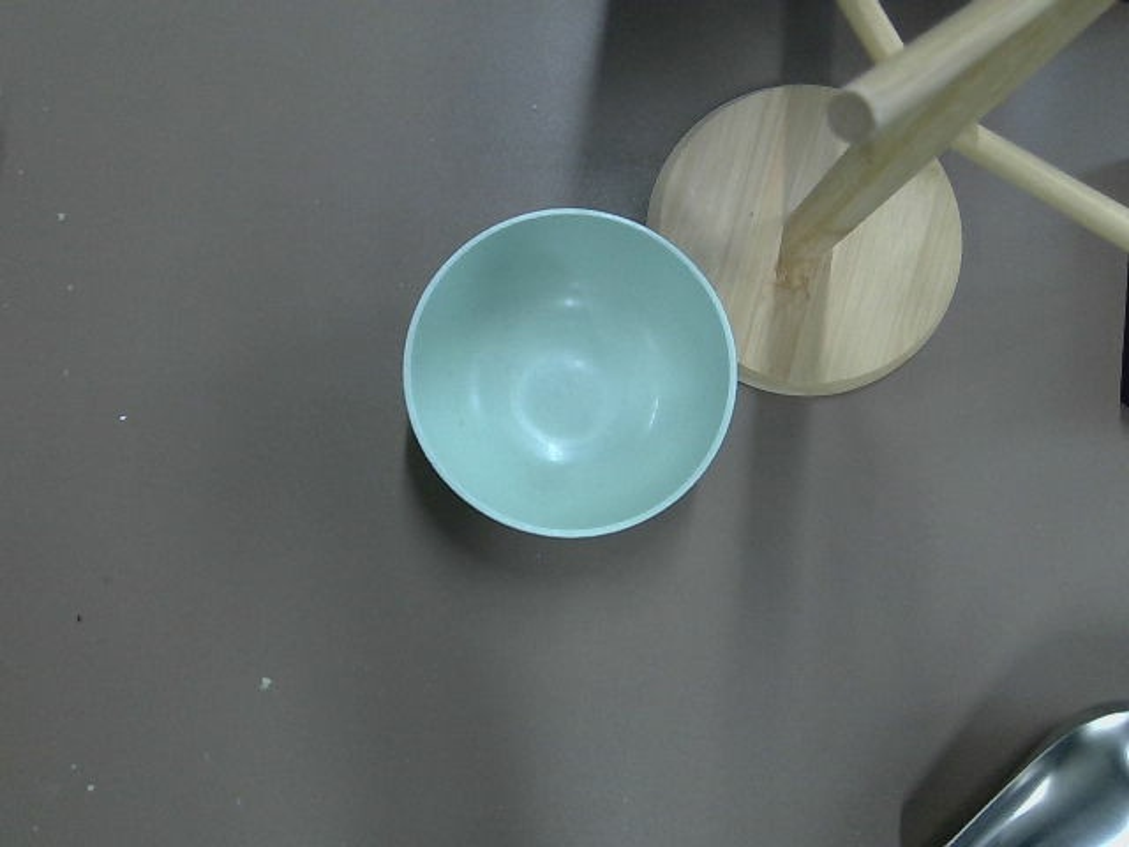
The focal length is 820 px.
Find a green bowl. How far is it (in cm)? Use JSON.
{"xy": [568, 371], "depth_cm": 37.5}
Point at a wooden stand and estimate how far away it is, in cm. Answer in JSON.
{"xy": [814, 247], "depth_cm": 36.3}
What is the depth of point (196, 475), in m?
0.38
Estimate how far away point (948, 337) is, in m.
0.39
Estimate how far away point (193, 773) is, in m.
0.36
